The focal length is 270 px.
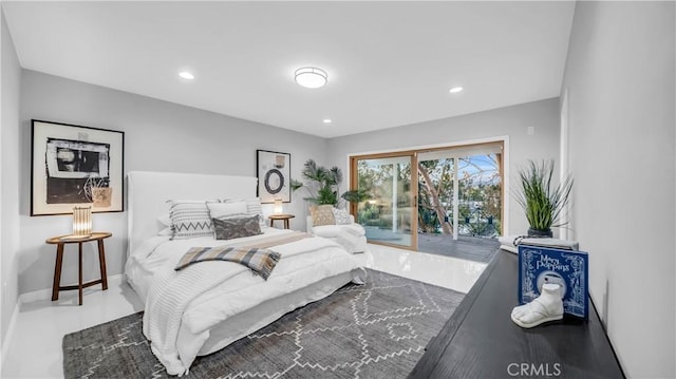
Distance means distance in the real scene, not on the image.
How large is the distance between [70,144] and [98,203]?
0.70 meters

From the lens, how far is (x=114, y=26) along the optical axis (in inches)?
79.6

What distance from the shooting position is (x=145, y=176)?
10.9ft

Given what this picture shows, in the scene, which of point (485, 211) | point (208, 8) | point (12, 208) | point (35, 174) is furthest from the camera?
point (485, 211)

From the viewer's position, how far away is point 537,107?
3.60 metres

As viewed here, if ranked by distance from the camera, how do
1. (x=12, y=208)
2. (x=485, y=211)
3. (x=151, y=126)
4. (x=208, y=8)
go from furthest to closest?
(x=485, y=211), (x=151, y=126), (x=12, y=208), (x=208, y=8)

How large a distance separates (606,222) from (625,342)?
1.46 feet

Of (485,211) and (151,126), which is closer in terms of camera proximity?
(151,126)

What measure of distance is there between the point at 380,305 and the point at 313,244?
93cm

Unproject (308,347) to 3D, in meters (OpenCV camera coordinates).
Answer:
(-0.22, 1.18, 1.98)

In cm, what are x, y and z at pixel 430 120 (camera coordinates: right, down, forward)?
(160, -119, 459)

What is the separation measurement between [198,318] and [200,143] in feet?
9.76

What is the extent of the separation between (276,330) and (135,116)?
3189 millimetres

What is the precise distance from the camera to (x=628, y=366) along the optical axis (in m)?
0.67

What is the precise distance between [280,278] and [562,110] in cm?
319

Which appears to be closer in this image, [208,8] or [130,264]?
[208,8]

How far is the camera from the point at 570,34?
2.03m

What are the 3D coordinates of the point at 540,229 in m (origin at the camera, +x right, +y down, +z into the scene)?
(1.38, 0.27, 1.82)

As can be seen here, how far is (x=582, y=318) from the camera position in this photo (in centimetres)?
92

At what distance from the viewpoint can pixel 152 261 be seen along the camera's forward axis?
2.63 m

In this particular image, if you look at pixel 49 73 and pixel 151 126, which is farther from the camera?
pixel 151 126

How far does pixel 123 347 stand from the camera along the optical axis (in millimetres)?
1962

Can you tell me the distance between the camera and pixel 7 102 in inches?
82.4
